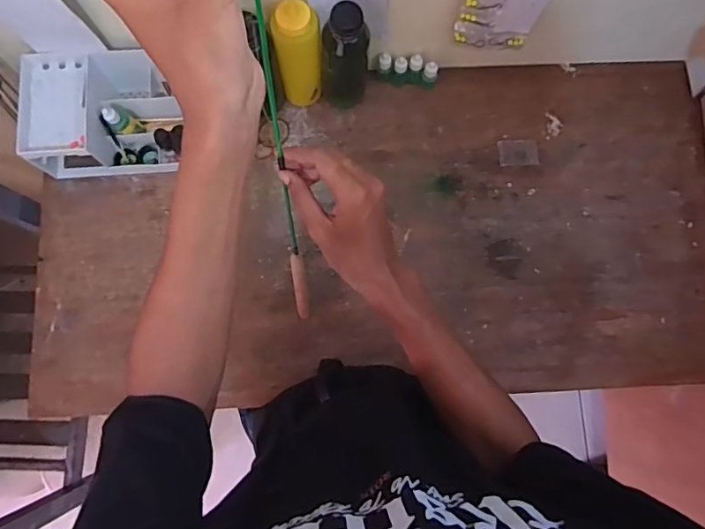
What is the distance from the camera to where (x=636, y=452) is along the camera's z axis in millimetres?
1127

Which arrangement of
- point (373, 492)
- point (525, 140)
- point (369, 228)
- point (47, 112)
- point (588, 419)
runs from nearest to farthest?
point (373, 492)
point (369, 228)
point (47, 112)
point (525, 140)
point (588, 419)

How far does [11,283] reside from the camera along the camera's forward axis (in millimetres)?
1138

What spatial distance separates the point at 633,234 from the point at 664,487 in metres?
0.54

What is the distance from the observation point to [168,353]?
0.37m

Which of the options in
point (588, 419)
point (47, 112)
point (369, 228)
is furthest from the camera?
point (588, 419)

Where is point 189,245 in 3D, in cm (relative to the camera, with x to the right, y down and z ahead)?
(-10.1, -1.2, 33.4)

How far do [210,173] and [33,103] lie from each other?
56.0cm

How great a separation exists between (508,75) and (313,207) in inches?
20.40

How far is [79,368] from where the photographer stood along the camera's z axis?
29.82 inches

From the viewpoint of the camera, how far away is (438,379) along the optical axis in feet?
1.60

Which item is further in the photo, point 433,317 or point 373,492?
point 433,317

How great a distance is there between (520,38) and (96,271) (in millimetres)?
674

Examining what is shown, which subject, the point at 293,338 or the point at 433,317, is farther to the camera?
the point at 293,338

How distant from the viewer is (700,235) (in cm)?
80.5

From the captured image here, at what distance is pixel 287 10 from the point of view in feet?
2.10

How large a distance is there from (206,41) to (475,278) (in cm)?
58.9

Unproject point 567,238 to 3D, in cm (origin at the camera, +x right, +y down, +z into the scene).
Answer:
(31.6, -3.8, 79.5)

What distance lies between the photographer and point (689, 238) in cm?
79.9

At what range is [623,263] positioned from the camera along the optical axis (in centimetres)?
78.8

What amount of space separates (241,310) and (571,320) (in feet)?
1.54

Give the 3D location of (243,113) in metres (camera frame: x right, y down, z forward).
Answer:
(-0.061, -0.084, 0.299)
